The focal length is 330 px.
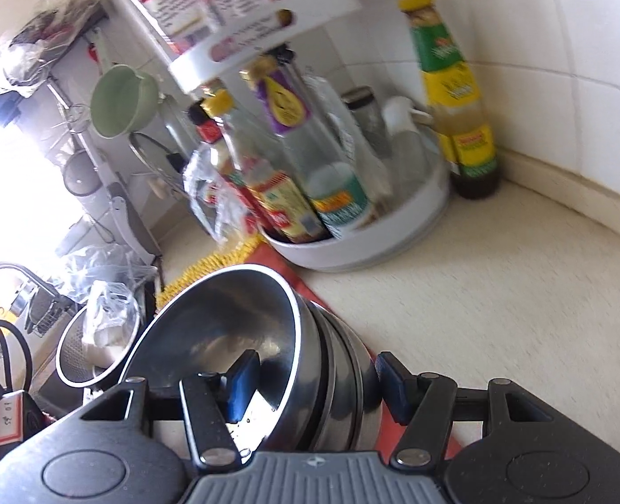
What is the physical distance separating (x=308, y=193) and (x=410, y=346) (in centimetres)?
18.8

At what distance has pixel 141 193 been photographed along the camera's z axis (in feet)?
2.267

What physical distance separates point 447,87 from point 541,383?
0.973 ft

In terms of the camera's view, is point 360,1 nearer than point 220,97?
No

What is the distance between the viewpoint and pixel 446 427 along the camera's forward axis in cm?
6.2

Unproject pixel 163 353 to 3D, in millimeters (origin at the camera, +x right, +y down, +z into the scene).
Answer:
(-76, 51, 153)

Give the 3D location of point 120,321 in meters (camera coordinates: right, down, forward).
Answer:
(-0.356, 0.123, 0.538)

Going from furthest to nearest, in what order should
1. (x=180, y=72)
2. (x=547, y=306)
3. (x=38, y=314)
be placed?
(x=38, y=314), (x=180, y=72), (x=547, y=306)

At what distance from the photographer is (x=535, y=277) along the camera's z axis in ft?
0.905

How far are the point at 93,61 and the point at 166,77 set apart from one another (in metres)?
0.222

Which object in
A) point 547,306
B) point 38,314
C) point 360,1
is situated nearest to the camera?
point 547,306

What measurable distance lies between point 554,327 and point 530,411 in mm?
235

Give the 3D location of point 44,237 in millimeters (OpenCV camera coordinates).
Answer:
(-745, -59, 711)

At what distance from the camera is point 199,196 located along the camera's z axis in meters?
0.451

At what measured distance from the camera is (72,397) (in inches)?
29.52

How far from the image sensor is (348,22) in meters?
0.447

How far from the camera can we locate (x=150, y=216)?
0.794m

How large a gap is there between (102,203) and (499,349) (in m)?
0.872

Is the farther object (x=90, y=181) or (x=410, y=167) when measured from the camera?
(x=90, y=181)

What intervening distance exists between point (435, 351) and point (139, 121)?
2.099 ft

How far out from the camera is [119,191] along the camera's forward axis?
25.55 inches

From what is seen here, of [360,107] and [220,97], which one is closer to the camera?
[220,97]

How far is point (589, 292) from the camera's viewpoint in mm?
231
